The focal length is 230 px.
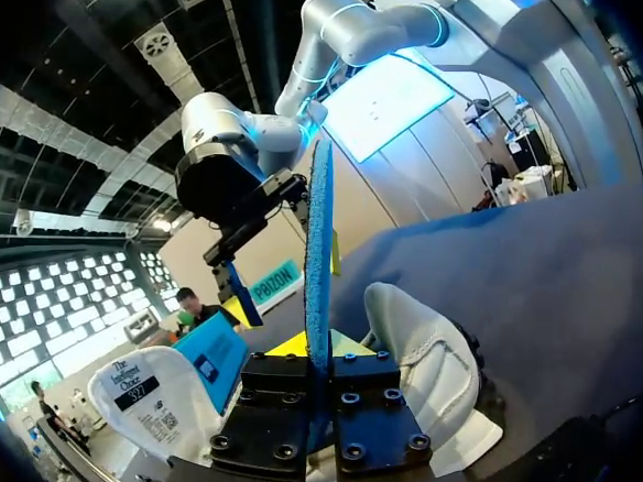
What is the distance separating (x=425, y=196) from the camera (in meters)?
2.253

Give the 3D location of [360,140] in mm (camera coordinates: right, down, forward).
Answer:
(326, -841, 1798)

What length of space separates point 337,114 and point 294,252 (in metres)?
1.348

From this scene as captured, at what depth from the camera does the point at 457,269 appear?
299mm

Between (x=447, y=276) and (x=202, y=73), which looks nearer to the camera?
(x=447, y=276)

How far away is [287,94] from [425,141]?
88.66 inches

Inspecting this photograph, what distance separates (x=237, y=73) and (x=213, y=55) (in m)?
0.884

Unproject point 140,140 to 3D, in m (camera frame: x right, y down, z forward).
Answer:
(-4.436, -2.476, 4.016)

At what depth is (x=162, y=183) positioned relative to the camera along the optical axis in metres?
5.348

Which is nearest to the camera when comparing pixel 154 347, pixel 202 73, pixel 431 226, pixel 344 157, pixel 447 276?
pixel 154 347

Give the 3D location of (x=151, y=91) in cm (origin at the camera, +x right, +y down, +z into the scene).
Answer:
(-365.7, -321.5, 320.4)

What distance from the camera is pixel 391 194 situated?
222.7 cm

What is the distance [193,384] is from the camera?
114 mm

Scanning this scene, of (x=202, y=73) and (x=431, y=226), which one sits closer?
(x=431, y=226)

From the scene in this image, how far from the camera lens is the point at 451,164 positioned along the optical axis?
7.303 ft

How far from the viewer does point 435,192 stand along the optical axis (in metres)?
2.252

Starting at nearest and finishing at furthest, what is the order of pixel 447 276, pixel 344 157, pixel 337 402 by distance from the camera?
pixel 337 402 → pixel 447 276 → pixel 344 157

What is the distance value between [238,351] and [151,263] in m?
7.693

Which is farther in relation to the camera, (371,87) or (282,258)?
(282,258)

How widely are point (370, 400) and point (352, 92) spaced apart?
2.076 m

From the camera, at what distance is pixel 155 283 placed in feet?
19.548

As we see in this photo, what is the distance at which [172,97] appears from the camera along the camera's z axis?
3729 mm

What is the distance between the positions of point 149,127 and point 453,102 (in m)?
6.089
